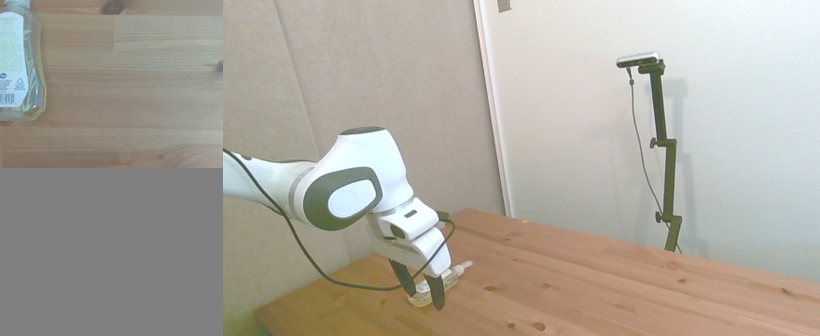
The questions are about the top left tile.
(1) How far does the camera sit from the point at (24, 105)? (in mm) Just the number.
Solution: 228
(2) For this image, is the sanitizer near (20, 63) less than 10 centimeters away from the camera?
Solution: no
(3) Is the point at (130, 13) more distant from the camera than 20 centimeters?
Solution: yes
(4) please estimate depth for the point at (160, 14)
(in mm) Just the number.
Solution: 267
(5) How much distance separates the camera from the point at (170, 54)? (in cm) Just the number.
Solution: 25.8
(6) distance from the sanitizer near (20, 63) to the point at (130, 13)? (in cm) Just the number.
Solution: 14.4
